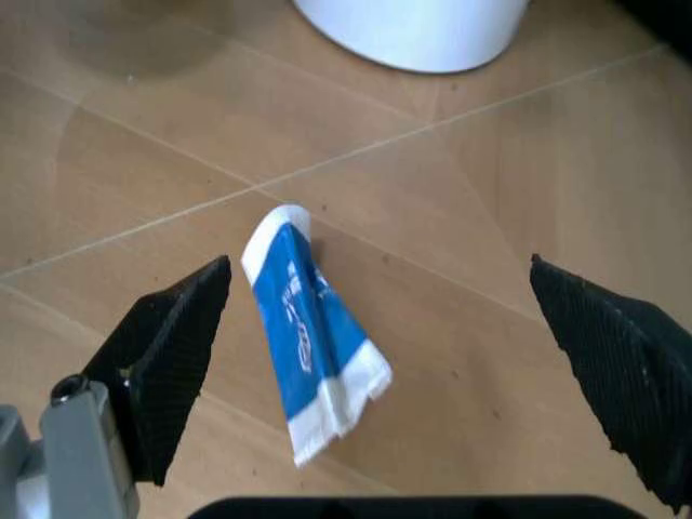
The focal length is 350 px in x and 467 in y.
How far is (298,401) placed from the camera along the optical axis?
21.6cm

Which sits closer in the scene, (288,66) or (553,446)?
(553,446)

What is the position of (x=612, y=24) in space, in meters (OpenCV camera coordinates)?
(0.412, -0.274, 0.521)

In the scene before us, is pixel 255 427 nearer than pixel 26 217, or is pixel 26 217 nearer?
pixel 255 427

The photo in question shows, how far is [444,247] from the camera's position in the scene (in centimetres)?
31.2

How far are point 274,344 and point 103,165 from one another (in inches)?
8.29

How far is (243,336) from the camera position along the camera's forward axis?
259 mm

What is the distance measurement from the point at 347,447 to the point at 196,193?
20.7 centimetres

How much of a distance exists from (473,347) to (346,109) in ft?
0.736

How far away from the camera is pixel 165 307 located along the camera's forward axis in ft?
0.277

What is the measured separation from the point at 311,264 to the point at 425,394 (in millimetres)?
109

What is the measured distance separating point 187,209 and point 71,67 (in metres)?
0.201

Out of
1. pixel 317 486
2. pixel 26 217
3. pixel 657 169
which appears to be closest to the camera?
pixel 317 486

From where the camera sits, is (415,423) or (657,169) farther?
(657,169)

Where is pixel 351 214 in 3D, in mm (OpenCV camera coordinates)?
(9, -33, 316)

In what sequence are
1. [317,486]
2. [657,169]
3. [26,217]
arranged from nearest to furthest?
[317,486], [26,217], [657,169]

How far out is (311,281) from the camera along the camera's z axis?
8.91 inches

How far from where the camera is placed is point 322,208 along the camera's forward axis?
0.316m

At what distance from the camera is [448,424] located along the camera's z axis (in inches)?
9.71

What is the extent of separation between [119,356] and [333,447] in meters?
0.183

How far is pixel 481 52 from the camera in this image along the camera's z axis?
1.362ft

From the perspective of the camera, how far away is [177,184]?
31.2 cm

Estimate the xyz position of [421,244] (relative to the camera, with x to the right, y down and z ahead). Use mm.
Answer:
(70, -13, 310)
